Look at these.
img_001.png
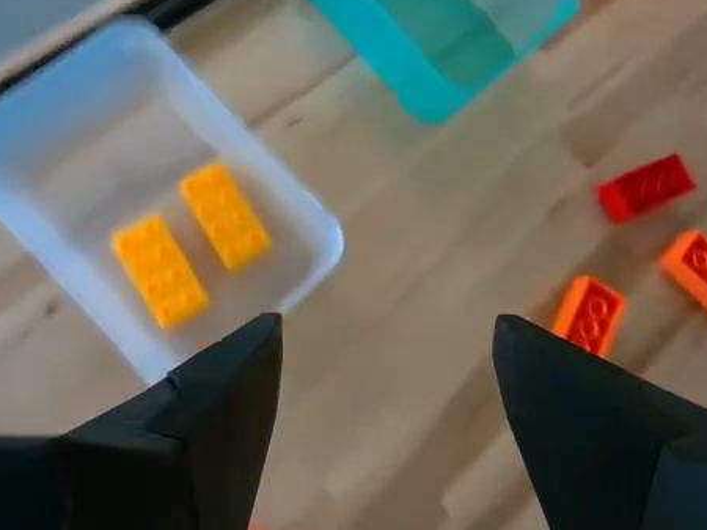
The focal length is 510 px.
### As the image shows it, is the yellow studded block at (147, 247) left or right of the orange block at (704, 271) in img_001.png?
left

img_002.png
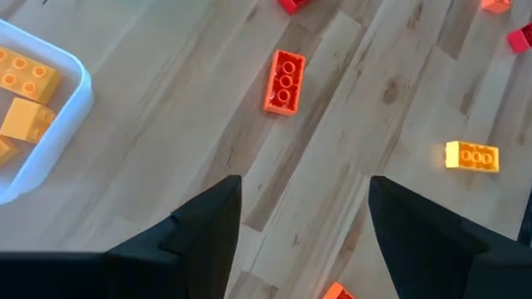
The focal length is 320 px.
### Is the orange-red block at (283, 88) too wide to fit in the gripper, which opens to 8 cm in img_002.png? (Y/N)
N

